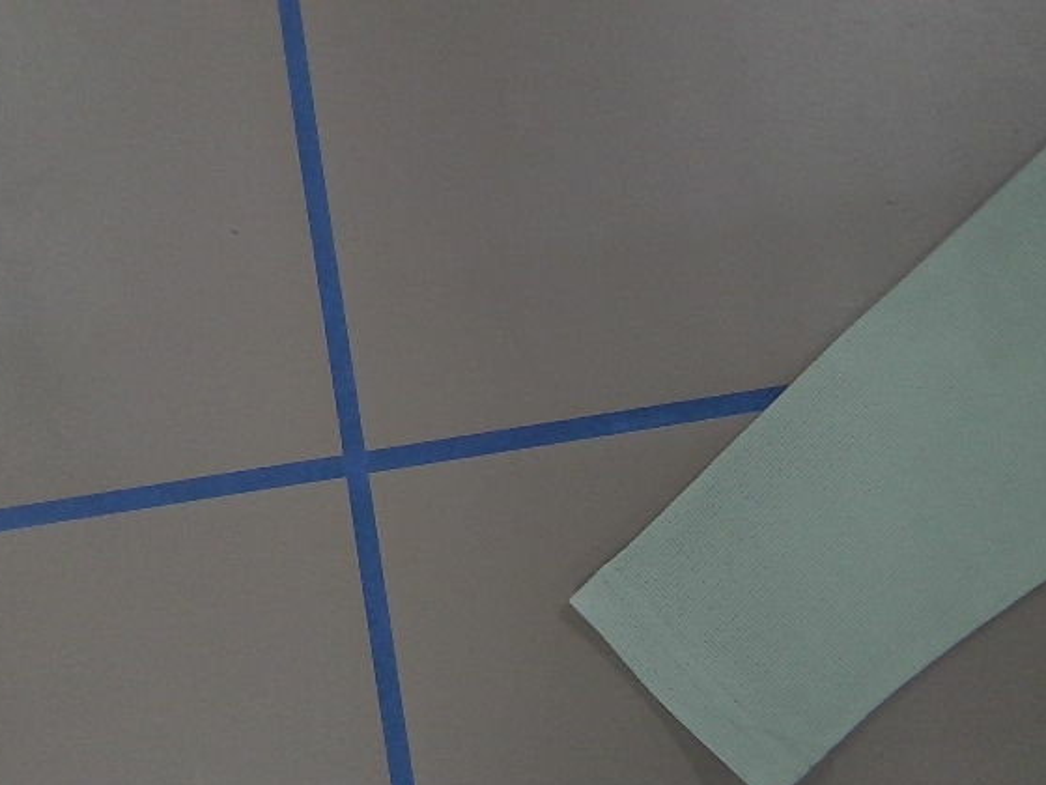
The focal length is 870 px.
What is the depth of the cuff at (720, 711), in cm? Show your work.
Physical size ≈ 12.1 cm
Opposite edges: (585, 585), (795, 781)
Apparent size = √((795 − 585)² + (781 − 585)²) = 287 px
Depth = focal length × physical size / apparent size = 870 × 12.1 / 287 = 36.7 cm
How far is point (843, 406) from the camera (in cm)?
38.2
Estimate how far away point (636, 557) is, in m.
0.378
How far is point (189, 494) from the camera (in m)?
0.385
